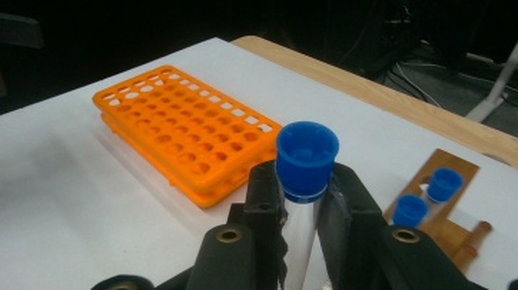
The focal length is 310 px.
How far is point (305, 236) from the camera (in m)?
0.09
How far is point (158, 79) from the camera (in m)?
0.44
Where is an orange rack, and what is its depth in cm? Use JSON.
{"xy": [198, 133], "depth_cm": 34.3}
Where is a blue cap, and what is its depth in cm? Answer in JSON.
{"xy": [308, 142], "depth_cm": 7.8}
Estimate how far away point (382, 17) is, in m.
1.46
